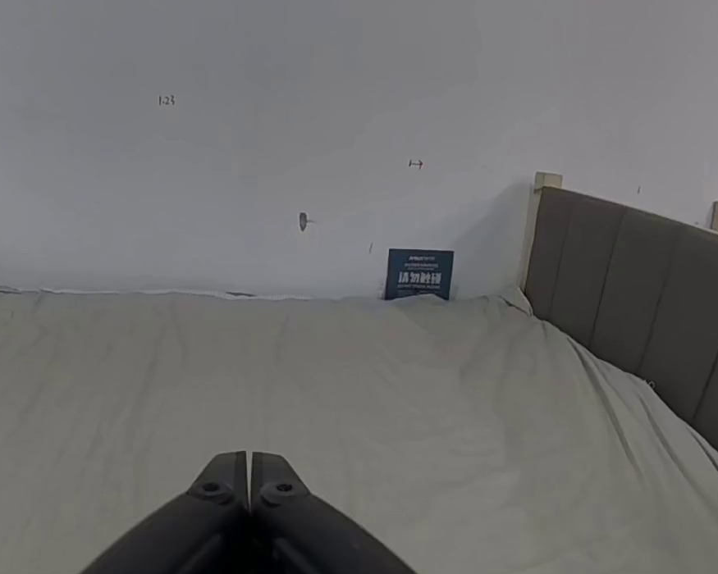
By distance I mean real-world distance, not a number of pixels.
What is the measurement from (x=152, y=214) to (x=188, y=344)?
1.395 feet

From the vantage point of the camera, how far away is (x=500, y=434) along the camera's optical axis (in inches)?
24.38

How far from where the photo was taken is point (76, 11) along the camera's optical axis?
0.848 meters

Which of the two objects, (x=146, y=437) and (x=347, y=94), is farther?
(x=347, y=94)

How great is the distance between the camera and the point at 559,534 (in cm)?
44.8

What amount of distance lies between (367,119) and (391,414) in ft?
2.358

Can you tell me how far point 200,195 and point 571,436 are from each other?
924 millimetres

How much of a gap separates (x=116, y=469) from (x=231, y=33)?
94.9 cm

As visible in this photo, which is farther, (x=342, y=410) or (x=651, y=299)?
(x=651, y=299)

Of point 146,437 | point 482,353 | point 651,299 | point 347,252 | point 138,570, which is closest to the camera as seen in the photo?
point 138,570

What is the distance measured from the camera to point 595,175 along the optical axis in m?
1.235

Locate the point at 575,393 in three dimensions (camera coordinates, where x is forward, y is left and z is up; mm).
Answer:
(714, -360, -174)

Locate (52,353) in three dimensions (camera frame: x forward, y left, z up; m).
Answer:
(0.674, 0.519, -0.125)

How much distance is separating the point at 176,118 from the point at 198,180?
161 millimetres

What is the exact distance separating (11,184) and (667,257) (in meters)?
1.448

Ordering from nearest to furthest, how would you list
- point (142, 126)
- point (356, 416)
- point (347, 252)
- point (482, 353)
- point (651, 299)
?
point (356, 416) < point (651, 299) < point (482, 353) < point (142, 126) < point (347, 252)

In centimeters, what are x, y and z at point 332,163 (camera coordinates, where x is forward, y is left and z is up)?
(109.4, 5.8, 29.6)

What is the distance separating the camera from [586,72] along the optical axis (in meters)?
1.138

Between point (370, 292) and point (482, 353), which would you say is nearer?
point (482, 353)

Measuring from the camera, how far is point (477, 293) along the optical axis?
127.0cm

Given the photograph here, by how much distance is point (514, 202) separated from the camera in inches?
47.74

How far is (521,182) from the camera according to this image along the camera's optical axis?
1199 millimetres

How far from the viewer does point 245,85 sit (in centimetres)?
99.7
